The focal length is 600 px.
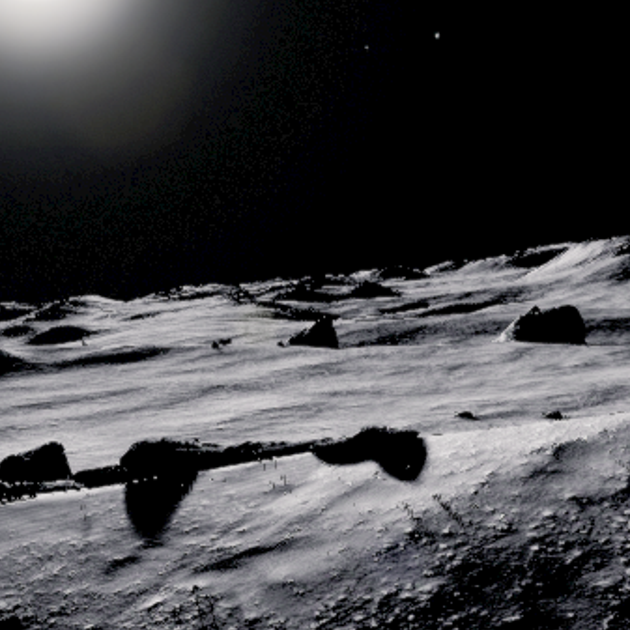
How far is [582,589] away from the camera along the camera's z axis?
4041 mm

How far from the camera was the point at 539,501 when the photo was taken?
530 centimetres

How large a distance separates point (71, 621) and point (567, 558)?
4295mm

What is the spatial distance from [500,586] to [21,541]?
544cm

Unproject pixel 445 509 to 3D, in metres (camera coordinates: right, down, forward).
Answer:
(1.25, 1.86, 5.47)

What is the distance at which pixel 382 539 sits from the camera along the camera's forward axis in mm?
5163

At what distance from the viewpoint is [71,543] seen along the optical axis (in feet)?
21.3

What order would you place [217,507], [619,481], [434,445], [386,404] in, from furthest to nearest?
[386,404]
[434,445]
[217,507]
[619,481]

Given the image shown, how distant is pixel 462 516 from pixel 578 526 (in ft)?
3.24

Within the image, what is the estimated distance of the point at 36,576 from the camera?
5.80 m

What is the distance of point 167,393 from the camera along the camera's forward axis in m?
78.8

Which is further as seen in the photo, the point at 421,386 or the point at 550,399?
the point at 421,386

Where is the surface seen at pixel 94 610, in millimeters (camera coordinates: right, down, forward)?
(-2036, 2715, 5111)

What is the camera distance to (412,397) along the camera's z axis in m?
59.3

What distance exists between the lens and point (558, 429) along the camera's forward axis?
6.94 meters

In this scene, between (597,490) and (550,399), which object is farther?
(550,399)

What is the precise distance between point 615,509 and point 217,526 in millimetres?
4143

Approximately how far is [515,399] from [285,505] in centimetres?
5039

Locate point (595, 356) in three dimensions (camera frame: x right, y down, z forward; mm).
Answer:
(34779, 5456, 74363)

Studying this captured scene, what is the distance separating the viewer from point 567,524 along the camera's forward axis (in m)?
4.87

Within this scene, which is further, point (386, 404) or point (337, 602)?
point (386, 404)

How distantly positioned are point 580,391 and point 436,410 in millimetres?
13720

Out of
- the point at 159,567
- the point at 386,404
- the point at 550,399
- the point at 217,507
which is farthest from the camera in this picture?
the point at 386,404
